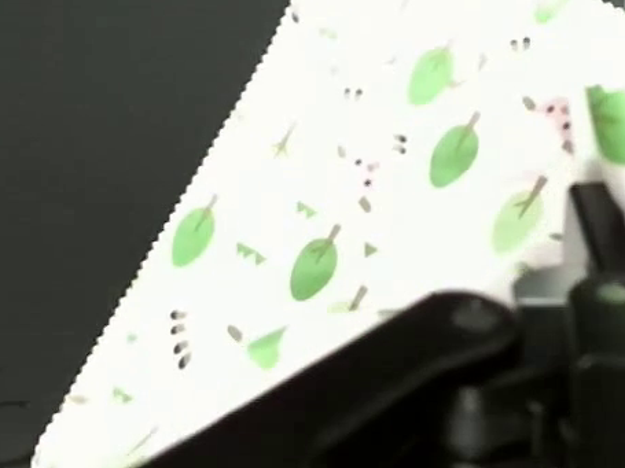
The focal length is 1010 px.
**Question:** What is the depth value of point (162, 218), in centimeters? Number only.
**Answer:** 31.5

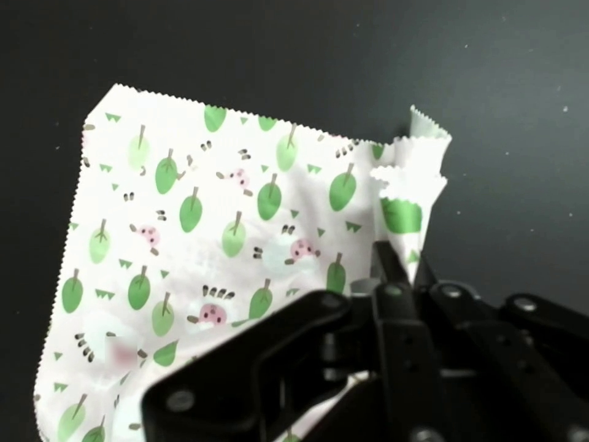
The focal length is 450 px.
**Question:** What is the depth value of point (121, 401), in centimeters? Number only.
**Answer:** 24.3

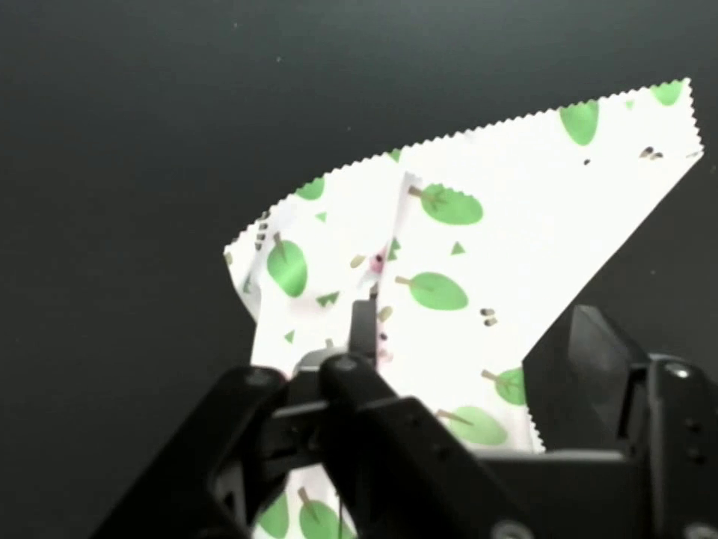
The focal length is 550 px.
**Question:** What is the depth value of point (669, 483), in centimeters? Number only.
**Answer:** 7.7

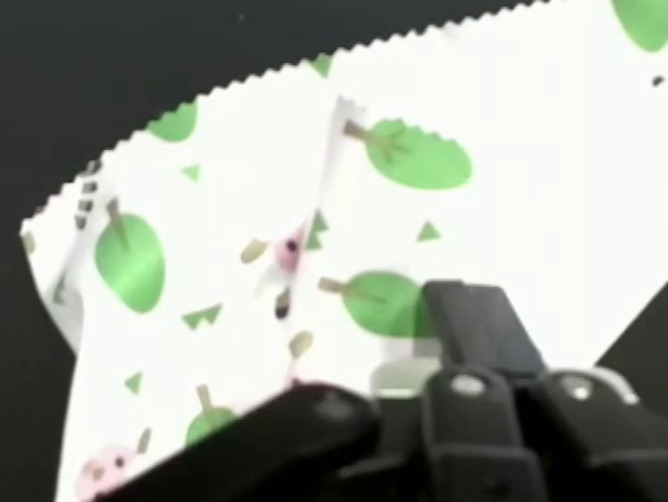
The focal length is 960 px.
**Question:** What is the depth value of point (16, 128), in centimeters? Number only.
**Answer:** 18.6

